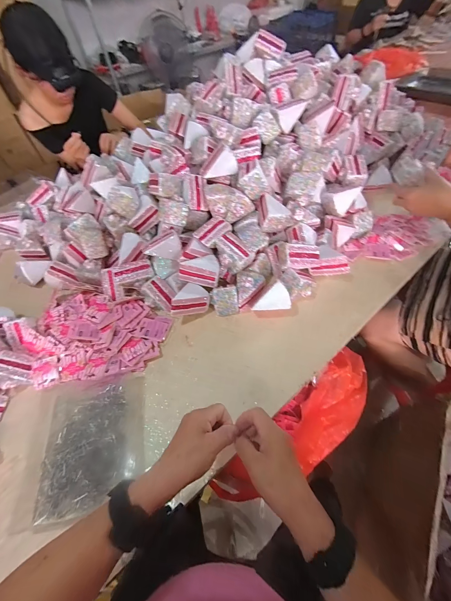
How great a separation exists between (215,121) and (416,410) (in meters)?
1.056

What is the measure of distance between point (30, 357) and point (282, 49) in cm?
119.8

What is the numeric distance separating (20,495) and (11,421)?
0.146 m

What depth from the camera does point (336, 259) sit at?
582 millimetres

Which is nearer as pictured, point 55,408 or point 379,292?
point 55,408

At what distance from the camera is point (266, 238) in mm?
617

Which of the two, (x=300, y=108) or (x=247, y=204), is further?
(x=300, y=108)

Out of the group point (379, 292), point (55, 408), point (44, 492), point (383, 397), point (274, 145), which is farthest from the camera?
point (383, 397)

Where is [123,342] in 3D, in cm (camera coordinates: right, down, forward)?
(-22.1, 9.1, 55.5)

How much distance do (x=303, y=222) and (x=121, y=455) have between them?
636mm

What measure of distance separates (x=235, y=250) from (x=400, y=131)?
31.12 inches

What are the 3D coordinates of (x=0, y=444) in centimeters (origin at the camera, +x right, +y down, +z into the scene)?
(-42.2, 27.0, 47.6)

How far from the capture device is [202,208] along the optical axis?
2.131 feet

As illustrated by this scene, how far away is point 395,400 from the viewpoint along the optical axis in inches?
46.82

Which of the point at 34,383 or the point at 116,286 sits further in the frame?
the point at 116,286

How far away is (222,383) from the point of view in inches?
20.37

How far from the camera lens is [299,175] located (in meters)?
0.609

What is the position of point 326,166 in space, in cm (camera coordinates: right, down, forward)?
(26.7, -35.6, 67.5)

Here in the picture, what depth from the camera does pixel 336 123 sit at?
2.476 feet

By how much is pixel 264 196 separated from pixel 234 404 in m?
0.485

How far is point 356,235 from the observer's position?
0.710m

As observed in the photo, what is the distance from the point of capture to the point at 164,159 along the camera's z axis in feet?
2.240

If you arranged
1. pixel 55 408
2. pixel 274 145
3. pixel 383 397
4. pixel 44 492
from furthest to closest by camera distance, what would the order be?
pixel 383 397, pixel 274 145, pixel 55 408, pixel 44 492
